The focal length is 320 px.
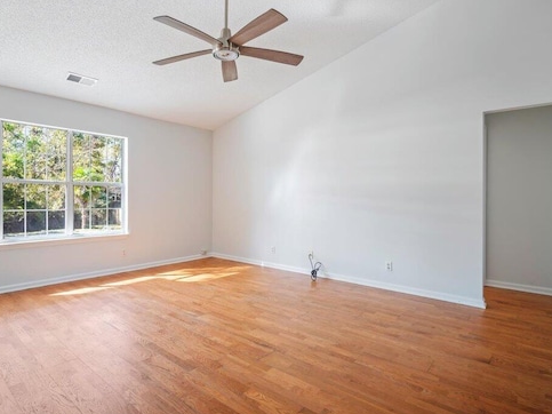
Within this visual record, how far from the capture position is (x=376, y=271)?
4.68 metres

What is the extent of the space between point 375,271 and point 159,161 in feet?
13.5

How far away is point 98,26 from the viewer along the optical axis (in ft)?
10.2

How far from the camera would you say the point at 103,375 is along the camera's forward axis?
219 cm

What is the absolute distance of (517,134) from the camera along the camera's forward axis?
463cm

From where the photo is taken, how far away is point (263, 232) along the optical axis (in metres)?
5.92

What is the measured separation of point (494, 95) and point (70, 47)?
15.8 ft

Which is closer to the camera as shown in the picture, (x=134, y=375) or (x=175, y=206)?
(x=134, y=375)

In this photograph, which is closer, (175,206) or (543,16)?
(543,16)

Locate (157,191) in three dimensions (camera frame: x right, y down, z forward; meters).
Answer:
(-2.21, -0.29, 5.68)

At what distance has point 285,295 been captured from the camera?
4167 millimetres

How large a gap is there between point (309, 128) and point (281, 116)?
632mm

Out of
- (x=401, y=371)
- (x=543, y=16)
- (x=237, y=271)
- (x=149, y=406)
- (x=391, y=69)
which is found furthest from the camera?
(x=237, y=271)

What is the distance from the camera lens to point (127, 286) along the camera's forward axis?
4342 mm

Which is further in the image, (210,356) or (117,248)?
(117,248)

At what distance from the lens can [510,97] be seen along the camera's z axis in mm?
3754

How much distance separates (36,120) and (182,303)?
3256 millimetres

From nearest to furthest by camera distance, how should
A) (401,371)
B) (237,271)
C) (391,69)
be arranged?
(401,371), (391,69), (237,271)

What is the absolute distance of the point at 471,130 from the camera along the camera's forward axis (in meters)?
3.97

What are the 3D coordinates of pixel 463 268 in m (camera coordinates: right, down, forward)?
(2.21, 0.72, 4.04)

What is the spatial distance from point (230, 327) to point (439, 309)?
240 centimetres

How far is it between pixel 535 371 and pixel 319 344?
5.06ft

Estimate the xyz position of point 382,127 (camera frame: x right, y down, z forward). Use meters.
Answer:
(1.47, -1.13, 4.59)
